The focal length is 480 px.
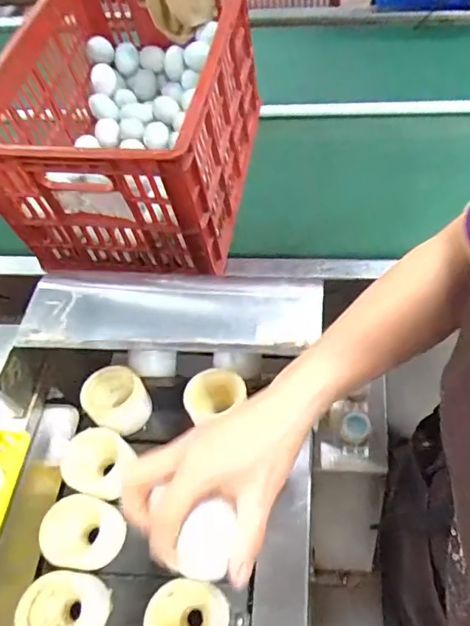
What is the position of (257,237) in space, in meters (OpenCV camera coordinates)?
(0.040, -0.122, 0.785)

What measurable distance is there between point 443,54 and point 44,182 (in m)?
0.991

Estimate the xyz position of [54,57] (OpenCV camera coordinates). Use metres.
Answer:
(-0.278, -0.401, 0.817)

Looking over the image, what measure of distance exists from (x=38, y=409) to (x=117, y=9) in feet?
2.508

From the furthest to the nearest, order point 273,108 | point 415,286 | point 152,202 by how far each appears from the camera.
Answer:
point 273,108, point 152,202, point 415,286

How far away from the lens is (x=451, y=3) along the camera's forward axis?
3.251ft

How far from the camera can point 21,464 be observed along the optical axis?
479 millimetres

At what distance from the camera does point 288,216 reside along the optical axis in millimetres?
818

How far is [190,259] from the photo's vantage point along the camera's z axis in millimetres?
727

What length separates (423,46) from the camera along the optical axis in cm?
110.7

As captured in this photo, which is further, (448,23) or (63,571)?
(448,23)

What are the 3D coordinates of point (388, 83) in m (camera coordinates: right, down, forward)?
(0.392, -0.578, 1.207)

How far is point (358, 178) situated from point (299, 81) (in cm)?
42.0

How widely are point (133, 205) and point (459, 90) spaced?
100.9cm

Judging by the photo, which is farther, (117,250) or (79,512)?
(117,250)

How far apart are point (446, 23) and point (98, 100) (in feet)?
2.538

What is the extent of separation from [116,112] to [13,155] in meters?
0.350

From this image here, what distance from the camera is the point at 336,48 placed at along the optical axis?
3.728ft

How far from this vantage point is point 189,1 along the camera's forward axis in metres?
0.877

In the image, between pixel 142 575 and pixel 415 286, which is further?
pixel 142 575

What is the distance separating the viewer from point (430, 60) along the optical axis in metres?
1.139

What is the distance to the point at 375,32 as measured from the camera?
1.103 m

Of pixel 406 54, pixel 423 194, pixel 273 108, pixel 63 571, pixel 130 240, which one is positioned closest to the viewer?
pixel 63 571
